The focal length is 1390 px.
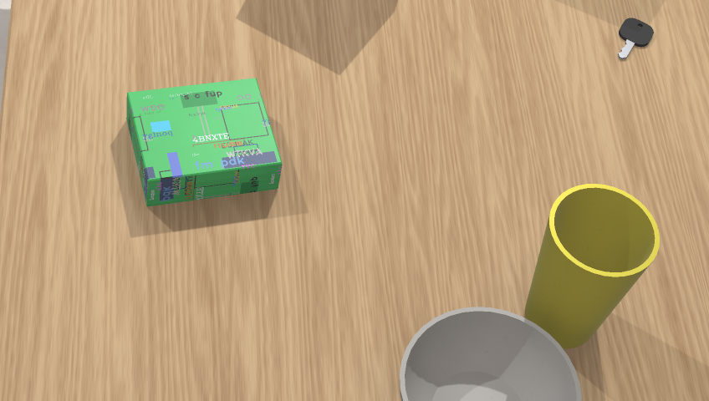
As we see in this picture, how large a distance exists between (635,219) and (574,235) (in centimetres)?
4.4

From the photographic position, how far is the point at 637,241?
0.835 m

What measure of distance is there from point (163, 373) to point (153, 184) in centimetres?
12.4

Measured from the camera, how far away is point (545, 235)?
0.820 metres

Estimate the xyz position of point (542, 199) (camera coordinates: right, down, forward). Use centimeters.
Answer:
(12.8, -0.1, 94.6)

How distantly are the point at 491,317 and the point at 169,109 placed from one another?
0.251 meters

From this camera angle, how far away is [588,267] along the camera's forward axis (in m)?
0.793

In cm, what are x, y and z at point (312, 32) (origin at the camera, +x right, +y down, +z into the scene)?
(-3.1, -12.2, 100.6)

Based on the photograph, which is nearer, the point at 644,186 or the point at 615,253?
the point at 615,253

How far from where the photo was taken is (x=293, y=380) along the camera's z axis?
83.5cm

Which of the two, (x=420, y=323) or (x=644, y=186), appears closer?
(x=420, y=323)

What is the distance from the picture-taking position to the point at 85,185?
898 mm

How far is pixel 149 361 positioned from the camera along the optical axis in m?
0.829

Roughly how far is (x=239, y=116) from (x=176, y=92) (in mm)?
45

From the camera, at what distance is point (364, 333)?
2.828 feet

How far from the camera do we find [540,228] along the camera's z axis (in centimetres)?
93.1

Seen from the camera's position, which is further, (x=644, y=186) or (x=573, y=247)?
(x=644, y=186)
